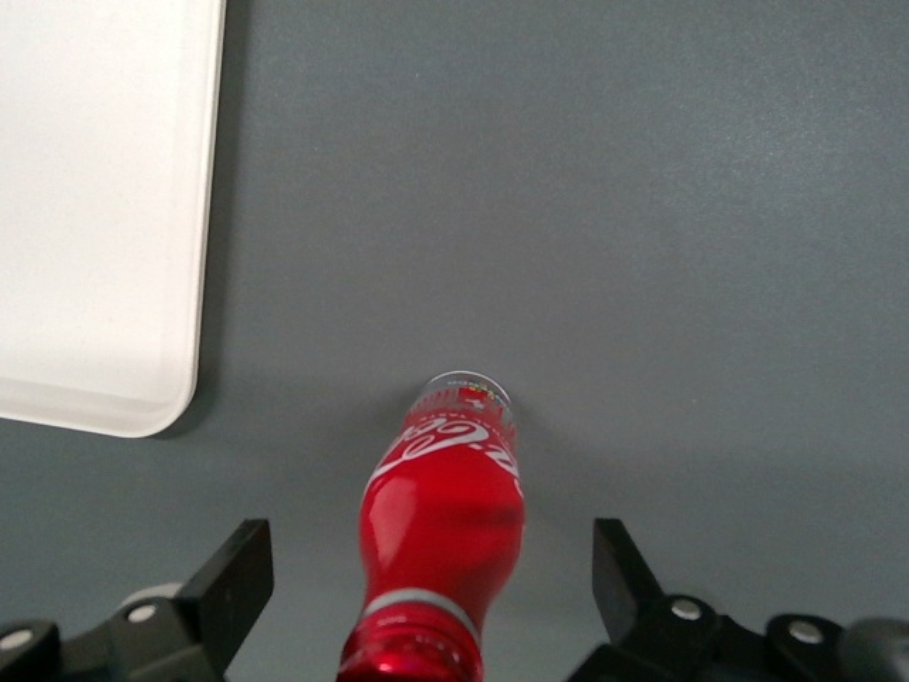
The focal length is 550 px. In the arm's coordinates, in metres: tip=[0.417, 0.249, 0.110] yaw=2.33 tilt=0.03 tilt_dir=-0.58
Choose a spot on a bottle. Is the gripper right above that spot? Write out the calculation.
Bottle: pixel (442, 533)
Spot straight below the gripper: (426, 529)
Offset right in the picture ≈ 0.005 m
Offset up in the picture ≈ 0.005 m
Picture right, in the arm's axes = (cos(yaw), sin(yaw)) = (cos(2.33), sin(2.33)) = (-0.688, 0.725)
Picture up, in the arm's axes = (-sin(yaw), cos(yaw)) = (-0.725, -0.688)
Move = offset right · picture right + offset up · picture up = 0.005 · (-0.688, 0.725) + 0.005 · (-0.725, -0.688) = (-0.007, 0.000) m
New position = tip + move = (0.417, 0.249) + (-0.007, 0.000) = (0.410, 0.249) m
Distance to move = √((-0.007)² + 0.000²) = 0.007 m
Lined up (within 0.02 m)? 0.007 < 0.02, so yes
